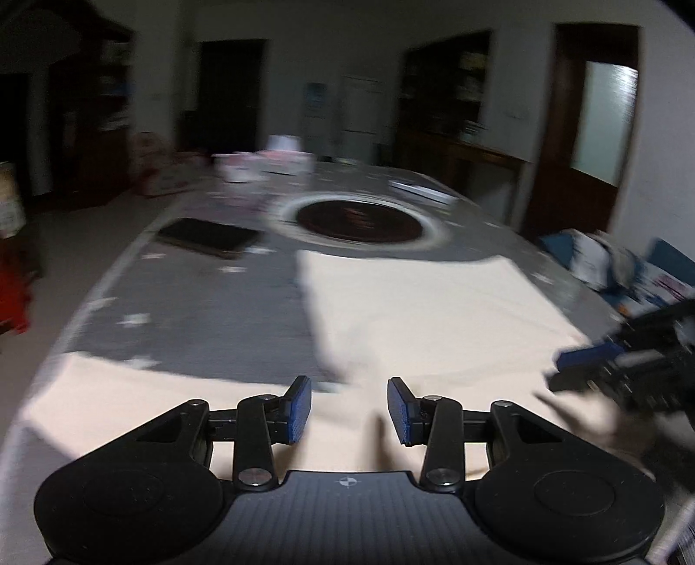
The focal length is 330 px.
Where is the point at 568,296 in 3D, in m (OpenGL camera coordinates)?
(0.314, 0.013, -0.386)

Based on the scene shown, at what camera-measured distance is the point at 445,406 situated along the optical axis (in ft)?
0.315

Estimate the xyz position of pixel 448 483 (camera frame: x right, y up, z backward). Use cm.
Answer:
(2.1, -3.8, -5.9)

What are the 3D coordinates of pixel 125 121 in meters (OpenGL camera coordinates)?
(-2.667, 2.187, -2.672)

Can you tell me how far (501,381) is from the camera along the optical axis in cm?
22.7

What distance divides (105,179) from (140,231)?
1.493 metres

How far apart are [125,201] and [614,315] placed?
3.751 m

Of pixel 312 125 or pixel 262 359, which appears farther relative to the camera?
pixel 312 125

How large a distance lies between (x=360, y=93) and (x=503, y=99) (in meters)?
2.245

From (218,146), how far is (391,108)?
2.624 m

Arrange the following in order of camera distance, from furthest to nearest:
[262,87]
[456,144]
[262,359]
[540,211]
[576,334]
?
1. [262,87]
2. [540,211]
3. [456,144]
4. [576,334]
5. [262,359]

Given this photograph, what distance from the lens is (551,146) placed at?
1.897 meters

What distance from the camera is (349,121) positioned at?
3948mm

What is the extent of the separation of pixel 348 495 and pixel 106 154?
4022 millimetres

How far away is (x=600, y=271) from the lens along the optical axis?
102.2 cm

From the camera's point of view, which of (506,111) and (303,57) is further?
(303,57)

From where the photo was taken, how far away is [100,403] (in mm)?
160

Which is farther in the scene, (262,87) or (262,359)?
(262,87)

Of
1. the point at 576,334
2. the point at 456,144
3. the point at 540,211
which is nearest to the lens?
the point at 576,334

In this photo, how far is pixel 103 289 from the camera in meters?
0.281

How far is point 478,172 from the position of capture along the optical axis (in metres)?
2.752

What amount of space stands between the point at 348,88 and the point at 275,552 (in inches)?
184.90

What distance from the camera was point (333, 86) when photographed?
12.795 feet
